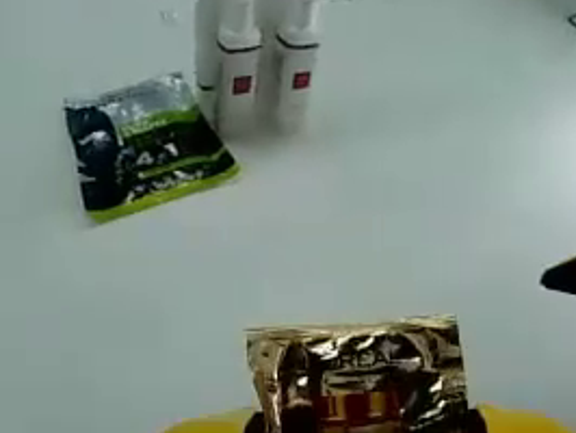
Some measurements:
* **the gold foil sachet at x=360, y=416-the desk at x=466, y=178 closer to camera:** The gold foil sachet.
* **the surface at x=18, y=280 depth:** 9.7 inches.
* **the gold foil sachet at x=360, y=416 → the surface at x=293, y=53 length:** 10.6 inches.
* **the surface at x=35, y=122 range from camera:** 13.6 inches.
